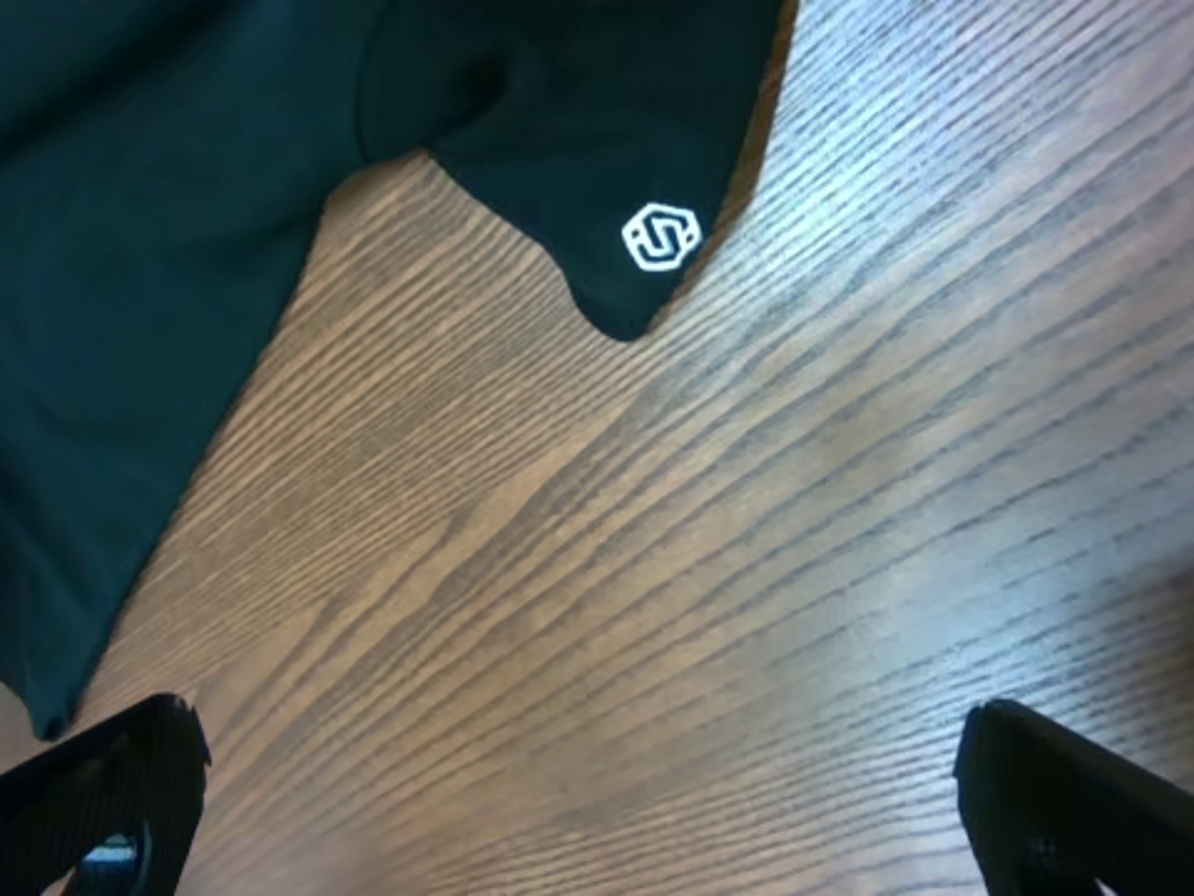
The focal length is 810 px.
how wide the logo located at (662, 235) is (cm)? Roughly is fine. Probably around 2 cm.
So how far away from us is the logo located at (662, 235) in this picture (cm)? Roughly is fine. Around 19 cm.
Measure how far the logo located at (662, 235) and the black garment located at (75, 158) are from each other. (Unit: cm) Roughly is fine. About 24 cm apart.
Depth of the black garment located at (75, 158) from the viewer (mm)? Close to 296 mm.
